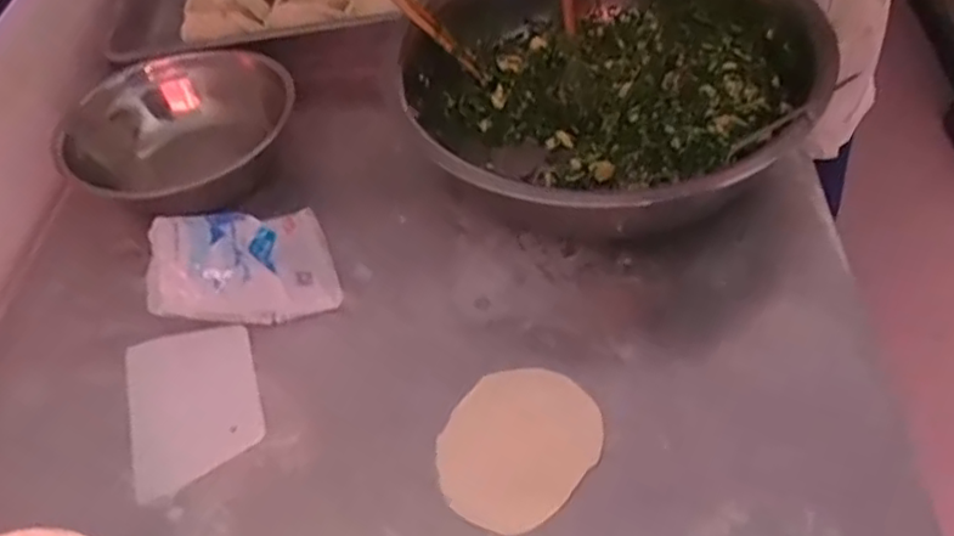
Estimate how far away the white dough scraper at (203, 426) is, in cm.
62.1
